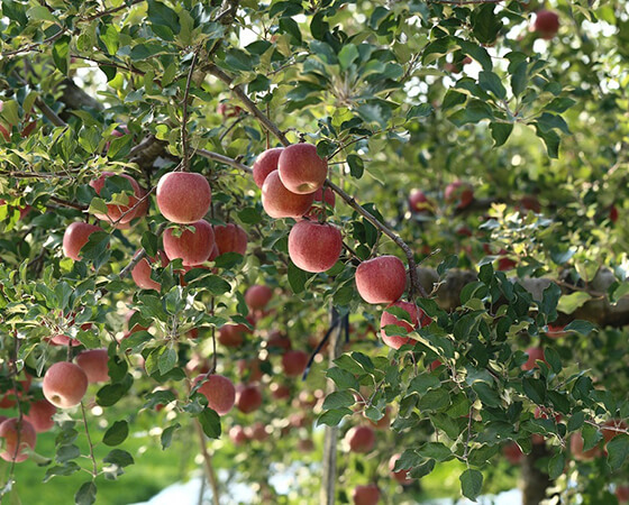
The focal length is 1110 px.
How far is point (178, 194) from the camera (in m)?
1.632
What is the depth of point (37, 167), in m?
1.693
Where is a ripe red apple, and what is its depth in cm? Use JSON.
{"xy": [183, 196], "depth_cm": 163.4}
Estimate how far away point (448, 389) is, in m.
1.594
